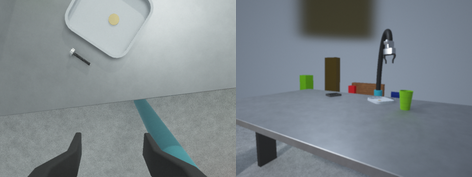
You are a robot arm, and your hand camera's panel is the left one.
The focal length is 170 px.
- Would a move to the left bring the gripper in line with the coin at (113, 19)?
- no
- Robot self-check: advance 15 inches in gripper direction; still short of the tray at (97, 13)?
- no
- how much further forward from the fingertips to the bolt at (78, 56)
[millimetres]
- 286 millimetres
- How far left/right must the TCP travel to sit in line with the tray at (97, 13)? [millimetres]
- 20 millimetres left
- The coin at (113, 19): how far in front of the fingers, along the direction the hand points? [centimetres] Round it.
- 29 centimetres
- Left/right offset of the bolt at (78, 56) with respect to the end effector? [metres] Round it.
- 0.07 metres left
